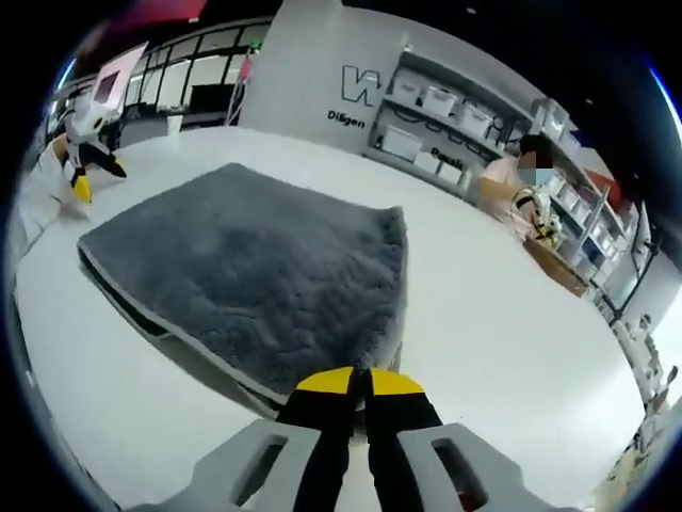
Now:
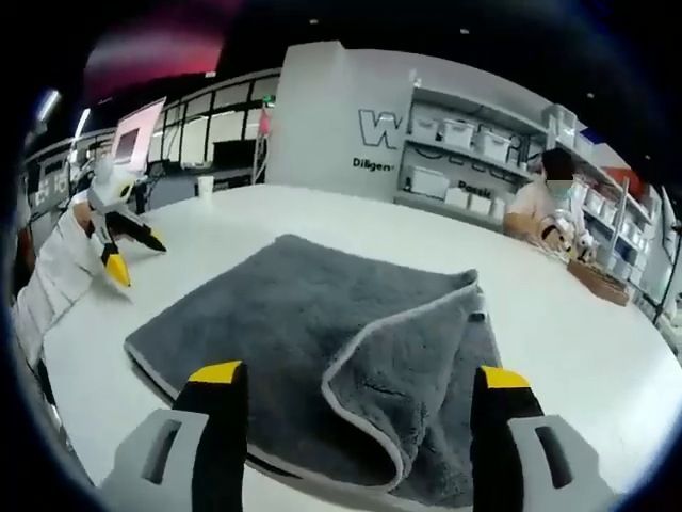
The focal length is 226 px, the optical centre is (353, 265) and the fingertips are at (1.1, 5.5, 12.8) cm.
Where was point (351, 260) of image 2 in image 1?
[282, 186]
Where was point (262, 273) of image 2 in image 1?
[200, 190]
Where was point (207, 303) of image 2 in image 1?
[148, 211]
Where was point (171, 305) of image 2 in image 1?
[120, 213]
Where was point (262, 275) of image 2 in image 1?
[199, 192]
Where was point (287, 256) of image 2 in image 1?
[226, 179]
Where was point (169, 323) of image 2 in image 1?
[116, 226]
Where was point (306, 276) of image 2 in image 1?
[236, 195]
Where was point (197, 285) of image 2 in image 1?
[145, 198]
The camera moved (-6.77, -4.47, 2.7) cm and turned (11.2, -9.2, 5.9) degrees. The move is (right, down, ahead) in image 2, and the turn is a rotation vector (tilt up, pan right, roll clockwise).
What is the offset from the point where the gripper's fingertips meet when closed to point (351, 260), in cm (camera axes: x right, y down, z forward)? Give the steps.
Same point in image 1: (282, 186)
Lens distortion: too large to triangulate
Estimated depth ≈ 37.5 cm
Right of the camera = (x - centre x) × depth / focal length = (351 - 353) × 37.5 / 226 = -0.3 cm
Down from the camera = (y - centre y) × depth / focal length = (260 - 265) × 37.5 / 226 = -0.8 cm
Offset = (right, down, depth) - fingertips = (-0.3, -0.8, 37.5) - (1.1, 5.5, 12.8) = (-1.4, -6.3, 24.7) cm
Would closing now pinch that exact spot? no
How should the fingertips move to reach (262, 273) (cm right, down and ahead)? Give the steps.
Same point in image 1: (200, 190)
Lens distortion: too large to triangulate
Estimated depth ≈ 29.4 cm
Right of the camera ≈ -12.6 cm
Down from the camera ≈ 1.2 cm
Offset = (right, down, depth) - fingertips = (-12.6, 1.2, 29.4) - (1.1, 5.5, 12.8) = (-13.7, -4.3, 16.6) cm
Would closing now pinch that exact spot? no
